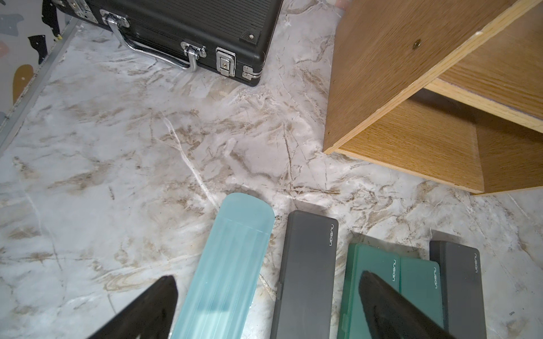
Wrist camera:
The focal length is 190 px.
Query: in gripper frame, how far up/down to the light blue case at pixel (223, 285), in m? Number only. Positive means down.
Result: 0.131
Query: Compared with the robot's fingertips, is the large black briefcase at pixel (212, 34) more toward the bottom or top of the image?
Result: top
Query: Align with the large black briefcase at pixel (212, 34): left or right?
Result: left
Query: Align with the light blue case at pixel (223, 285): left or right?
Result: left
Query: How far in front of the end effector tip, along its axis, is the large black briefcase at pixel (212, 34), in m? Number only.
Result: 0.236
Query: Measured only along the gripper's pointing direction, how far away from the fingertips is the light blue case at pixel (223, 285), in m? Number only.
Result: 0.090
